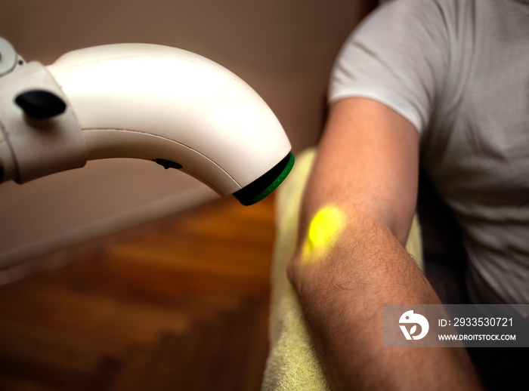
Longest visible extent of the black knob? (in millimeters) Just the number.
40
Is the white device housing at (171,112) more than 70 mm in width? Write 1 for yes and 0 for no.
1
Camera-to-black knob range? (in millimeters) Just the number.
388
